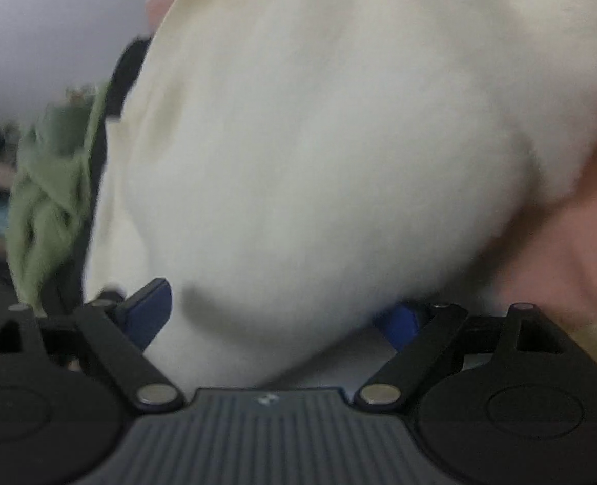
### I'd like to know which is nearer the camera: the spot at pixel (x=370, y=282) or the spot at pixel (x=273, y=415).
The spot at pixel (x=273, y=415), I think.

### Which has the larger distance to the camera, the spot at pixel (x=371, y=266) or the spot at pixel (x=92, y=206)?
The spot at pixel (x=92, y=206), by depth.

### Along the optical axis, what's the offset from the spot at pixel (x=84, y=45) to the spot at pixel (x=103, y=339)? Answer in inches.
Looks like -56.5 inches.

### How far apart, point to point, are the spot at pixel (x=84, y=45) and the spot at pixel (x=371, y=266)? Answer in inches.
Around 79.6 inches.

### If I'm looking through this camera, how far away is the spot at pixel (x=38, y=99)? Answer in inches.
Somewhere near 67.4 inches.

